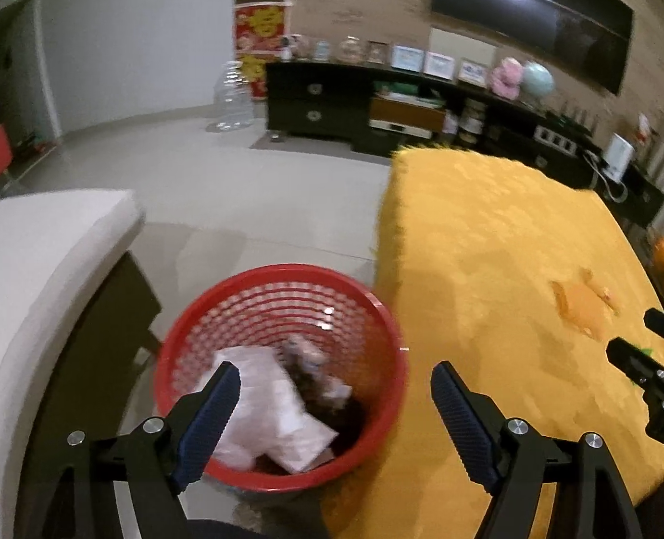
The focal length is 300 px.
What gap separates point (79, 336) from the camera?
32.0 cm

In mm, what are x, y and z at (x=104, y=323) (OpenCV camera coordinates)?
(-376, 81, 379)

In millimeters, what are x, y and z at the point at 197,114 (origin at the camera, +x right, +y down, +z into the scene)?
(-978, -1152, 1811)

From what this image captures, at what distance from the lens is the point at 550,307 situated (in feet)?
0.953

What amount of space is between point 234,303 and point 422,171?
1.233 feet

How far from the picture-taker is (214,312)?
0.280 m

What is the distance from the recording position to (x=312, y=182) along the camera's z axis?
1.163 metres

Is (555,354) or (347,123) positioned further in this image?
(347,123)

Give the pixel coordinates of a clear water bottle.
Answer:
[233,98]

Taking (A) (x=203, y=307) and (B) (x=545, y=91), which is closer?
(A) (x=203, y=307)

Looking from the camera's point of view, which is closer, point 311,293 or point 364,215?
point 311,293

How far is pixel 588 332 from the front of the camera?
0.266 meters

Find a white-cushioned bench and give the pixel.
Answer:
[31,268]

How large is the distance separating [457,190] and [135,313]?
609 millimetres

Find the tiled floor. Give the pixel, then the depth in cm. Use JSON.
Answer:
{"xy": [237, 192], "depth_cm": 110.9}

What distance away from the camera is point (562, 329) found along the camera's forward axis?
268 mm

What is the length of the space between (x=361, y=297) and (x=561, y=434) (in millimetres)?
244

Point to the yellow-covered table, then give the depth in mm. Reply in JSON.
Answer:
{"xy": [502, 240], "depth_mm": 367}

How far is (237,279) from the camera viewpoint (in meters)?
0.288

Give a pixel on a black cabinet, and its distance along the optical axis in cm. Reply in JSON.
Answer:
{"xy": [338, 114], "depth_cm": 126.7}

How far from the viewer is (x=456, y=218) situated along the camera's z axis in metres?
0.390

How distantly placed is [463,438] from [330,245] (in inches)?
33.41

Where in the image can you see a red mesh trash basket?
[281,288]
